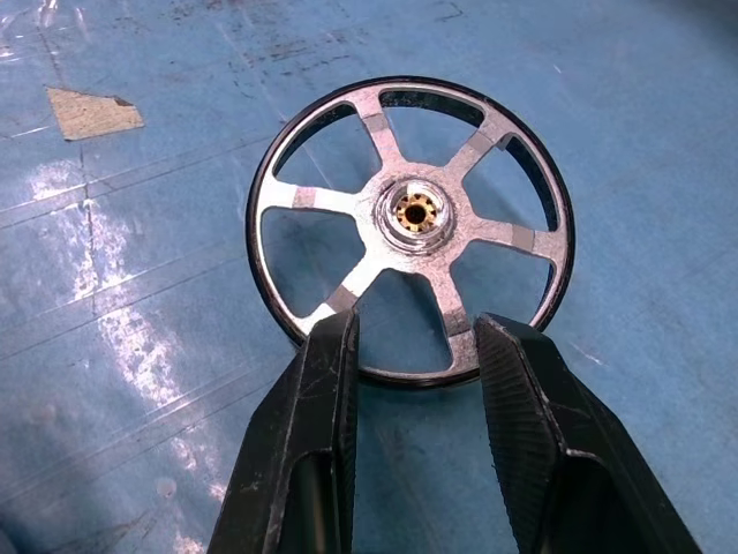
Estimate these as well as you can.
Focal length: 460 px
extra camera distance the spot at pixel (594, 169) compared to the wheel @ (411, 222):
6.4 cm.
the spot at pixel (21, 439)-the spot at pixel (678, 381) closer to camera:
The spot at pixel (21, 439).
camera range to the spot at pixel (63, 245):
12.8 cm.
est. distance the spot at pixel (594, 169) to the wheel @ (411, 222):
10.2 cm.
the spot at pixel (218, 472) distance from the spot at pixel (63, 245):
7.9 cm.
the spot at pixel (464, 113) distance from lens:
11.6 cm.
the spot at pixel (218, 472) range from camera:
10.5 cm.
